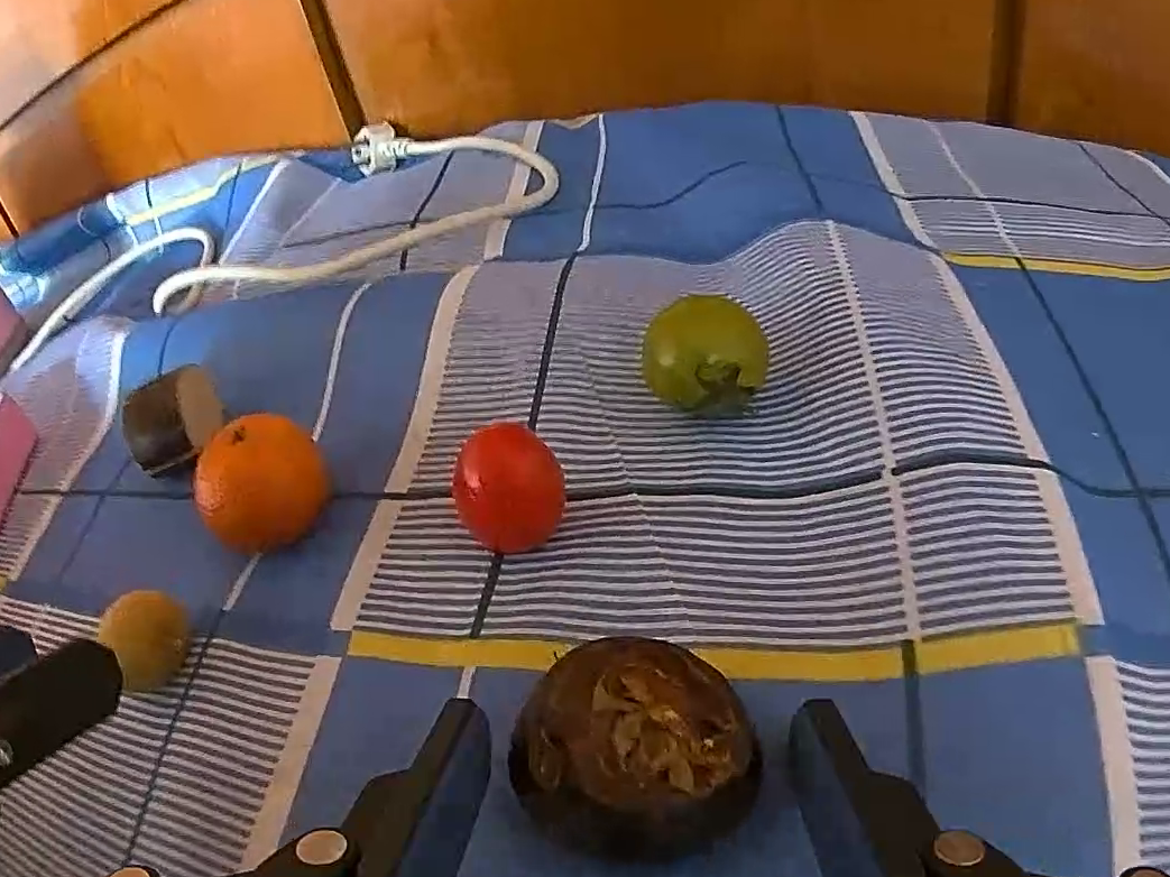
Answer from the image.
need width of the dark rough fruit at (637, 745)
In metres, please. about 0.042 m
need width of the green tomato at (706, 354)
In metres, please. about 0.032 m
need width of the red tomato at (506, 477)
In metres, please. about 0.025 m
